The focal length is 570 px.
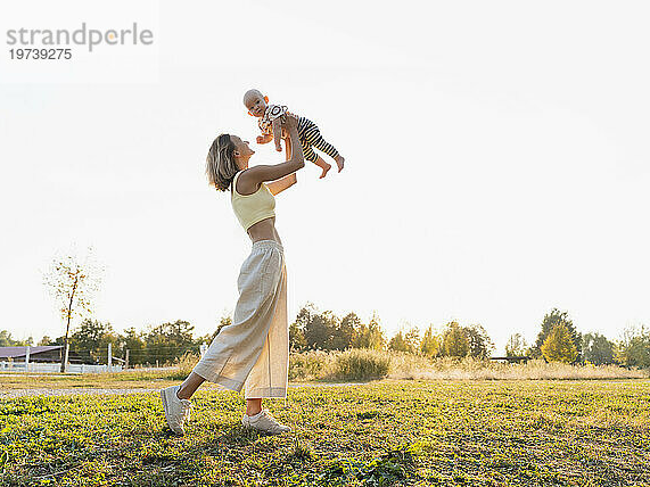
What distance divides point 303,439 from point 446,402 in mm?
2965

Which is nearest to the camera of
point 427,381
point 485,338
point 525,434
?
point 525,434

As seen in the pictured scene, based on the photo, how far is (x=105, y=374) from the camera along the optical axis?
1979cm

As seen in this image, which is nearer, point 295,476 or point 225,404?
point 295,476

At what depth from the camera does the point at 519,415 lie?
197 inches

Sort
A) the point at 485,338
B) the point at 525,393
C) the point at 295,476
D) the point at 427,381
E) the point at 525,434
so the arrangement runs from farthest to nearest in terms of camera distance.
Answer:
1. the point at 485,338
2. the point at 427,381
3. the point at 525,393
4. the point at 525,434
5. the point at 295,476

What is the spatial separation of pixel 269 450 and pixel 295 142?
1988mm

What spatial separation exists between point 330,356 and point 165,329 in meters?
27.7

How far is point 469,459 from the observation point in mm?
3254

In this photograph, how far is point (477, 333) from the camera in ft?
122

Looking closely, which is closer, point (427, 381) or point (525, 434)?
point (525, 434)

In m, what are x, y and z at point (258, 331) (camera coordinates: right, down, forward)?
(-0.42, 0.57, 3.69)

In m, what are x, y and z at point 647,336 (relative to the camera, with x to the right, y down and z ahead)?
(22.31, 6.42, 39.66)

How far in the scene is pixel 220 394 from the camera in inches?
270

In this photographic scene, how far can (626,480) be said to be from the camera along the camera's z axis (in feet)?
9.75

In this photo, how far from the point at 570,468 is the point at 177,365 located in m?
19.3

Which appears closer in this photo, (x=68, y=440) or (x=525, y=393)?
(x=68, y=440)

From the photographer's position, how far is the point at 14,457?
307 centimetres

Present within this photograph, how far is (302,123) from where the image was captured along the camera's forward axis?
4243 millimetres

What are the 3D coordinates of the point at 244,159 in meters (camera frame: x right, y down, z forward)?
(-0.56, -0.58, 3.97)

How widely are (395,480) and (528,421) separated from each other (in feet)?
7.60

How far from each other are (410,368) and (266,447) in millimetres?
14425

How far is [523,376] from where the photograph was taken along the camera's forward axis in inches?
762
